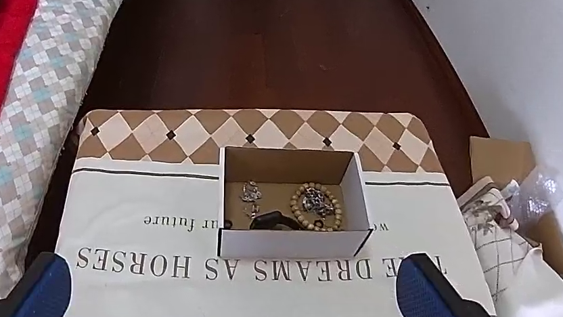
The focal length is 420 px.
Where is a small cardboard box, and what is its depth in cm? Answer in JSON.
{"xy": [279, 173], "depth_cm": 56.8}
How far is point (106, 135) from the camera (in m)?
0.625
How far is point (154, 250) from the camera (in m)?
0.503
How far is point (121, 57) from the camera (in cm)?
147.9
